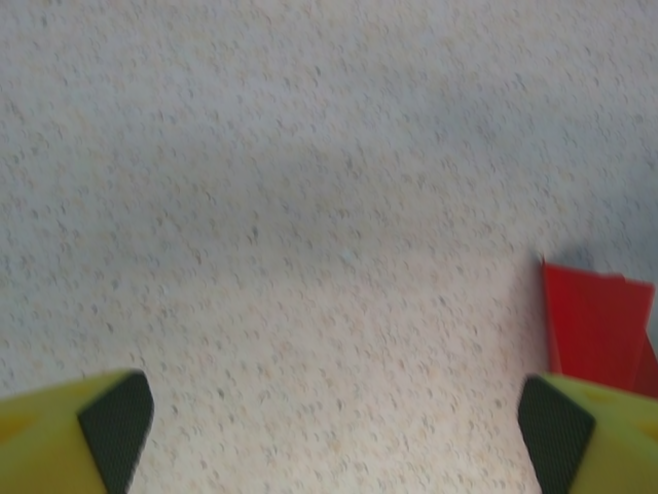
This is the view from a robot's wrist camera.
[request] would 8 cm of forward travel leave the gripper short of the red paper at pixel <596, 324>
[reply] yes
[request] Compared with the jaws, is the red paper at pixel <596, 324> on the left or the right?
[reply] right
